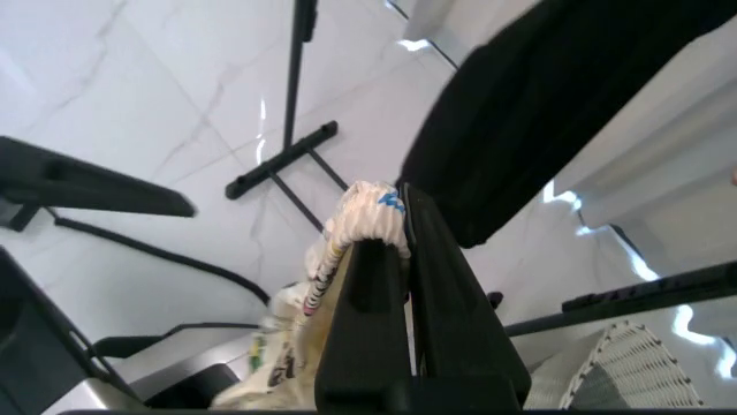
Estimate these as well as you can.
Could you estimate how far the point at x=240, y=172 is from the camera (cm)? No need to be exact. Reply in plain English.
About 108 cm.
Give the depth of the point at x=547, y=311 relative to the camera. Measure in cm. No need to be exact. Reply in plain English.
114 cm from the camera.
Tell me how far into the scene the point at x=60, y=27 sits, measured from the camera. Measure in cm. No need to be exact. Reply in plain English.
112 cm from the camera.
